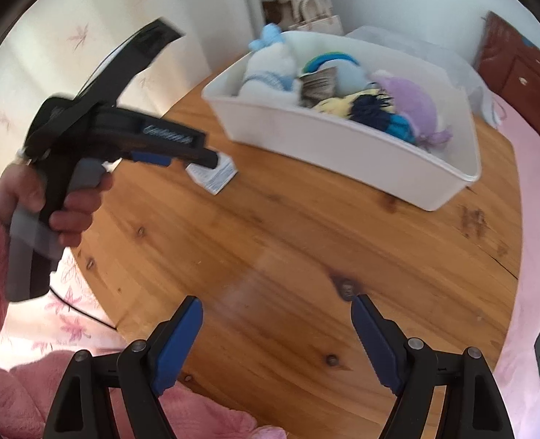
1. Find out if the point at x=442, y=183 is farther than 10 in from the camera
nope
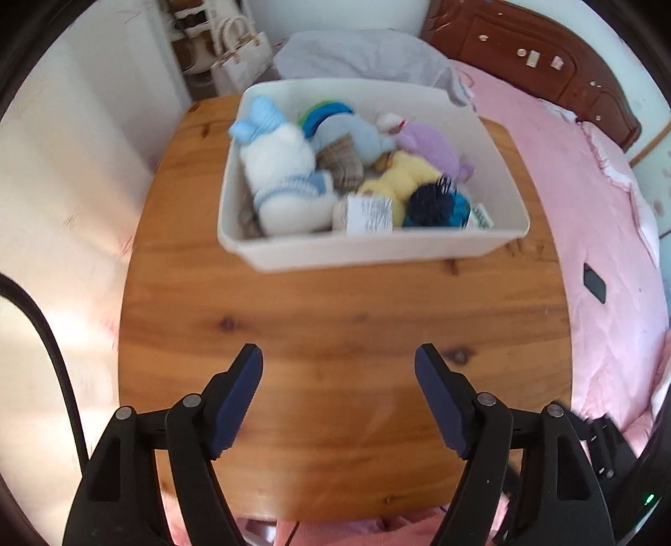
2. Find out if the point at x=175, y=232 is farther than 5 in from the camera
yep
